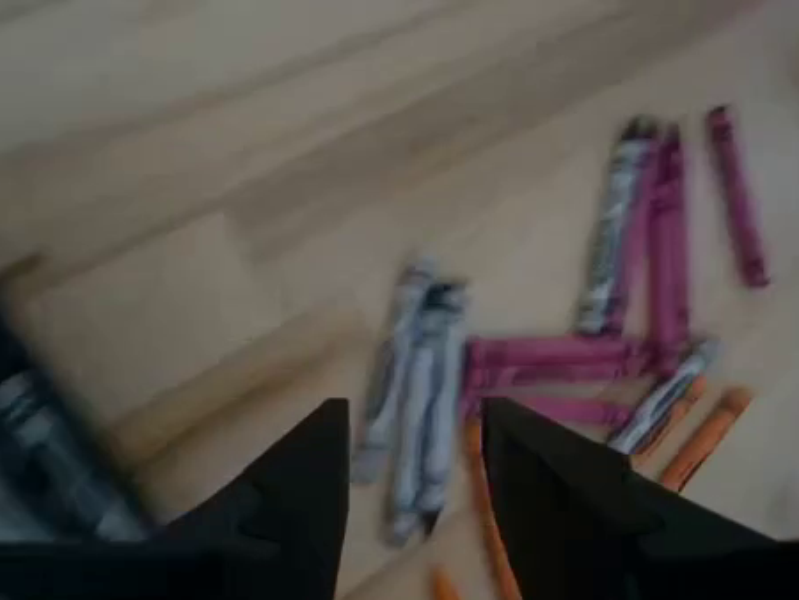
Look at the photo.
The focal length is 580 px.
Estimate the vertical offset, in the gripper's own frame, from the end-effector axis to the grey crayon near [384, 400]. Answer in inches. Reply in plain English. It's 1.4 inches down in the gripper's frame.
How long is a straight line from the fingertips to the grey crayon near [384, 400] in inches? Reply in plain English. About 3.4 inches from the grey crayon near [384, 400].
